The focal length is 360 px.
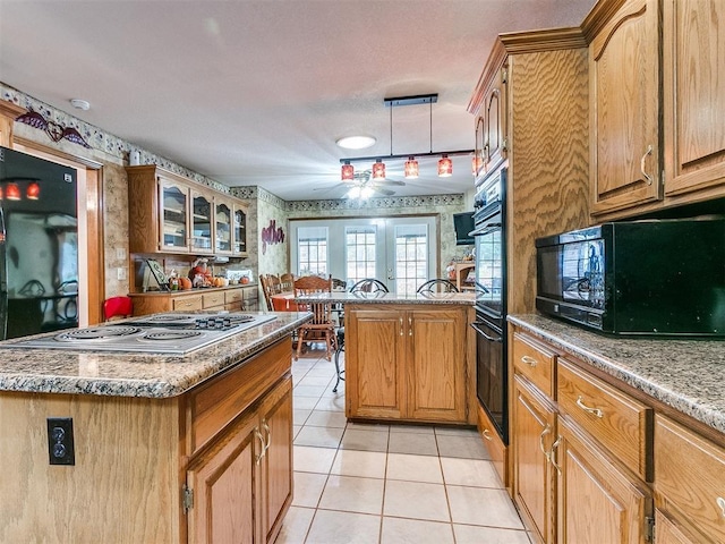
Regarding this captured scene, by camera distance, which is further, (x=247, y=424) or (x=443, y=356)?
(x=443, y=356)

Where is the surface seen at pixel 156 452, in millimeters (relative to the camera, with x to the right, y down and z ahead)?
(-442, 389, 777)

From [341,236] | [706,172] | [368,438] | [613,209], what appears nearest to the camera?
[706,172]

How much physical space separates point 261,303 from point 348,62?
4.01m

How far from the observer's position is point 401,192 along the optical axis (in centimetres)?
580

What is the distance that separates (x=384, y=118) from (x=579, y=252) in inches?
86.9

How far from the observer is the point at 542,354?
4.16ft

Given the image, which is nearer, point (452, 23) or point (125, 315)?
point (452, 23)

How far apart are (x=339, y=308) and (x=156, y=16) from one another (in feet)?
11.4

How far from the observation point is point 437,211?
6137 mm

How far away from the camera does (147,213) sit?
3586 millimetres

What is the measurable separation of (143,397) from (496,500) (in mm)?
1665

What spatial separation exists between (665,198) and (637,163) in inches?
6.8

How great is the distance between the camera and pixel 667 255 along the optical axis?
1091 millimetres

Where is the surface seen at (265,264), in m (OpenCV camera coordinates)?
(-1.51, -0.12, 5.64)

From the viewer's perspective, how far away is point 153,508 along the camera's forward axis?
2.59 ft

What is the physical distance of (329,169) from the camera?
451cm

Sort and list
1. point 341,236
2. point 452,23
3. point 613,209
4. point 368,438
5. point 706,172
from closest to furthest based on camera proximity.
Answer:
point 706,172 → point 613,209 → point 452,23 → point 368,438 → point 341,236

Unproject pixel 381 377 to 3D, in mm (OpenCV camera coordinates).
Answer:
(126, 712, 2426)

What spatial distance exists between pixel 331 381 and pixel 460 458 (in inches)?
63.2

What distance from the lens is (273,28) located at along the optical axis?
6.06 feet

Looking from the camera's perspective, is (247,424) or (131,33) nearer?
(247,424)

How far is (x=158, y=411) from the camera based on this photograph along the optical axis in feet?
2.53
